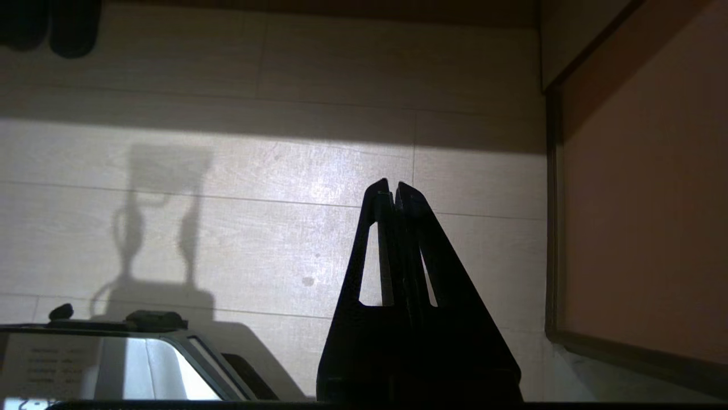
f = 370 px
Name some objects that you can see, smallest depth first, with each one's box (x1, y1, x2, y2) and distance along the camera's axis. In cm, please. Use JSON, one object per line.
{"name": "brown wooden panel", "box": [559, 0, 728, 364], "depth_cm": 46.0}
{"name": "black shoe", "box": [49, 0, 101, 59], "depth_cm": 72.5}

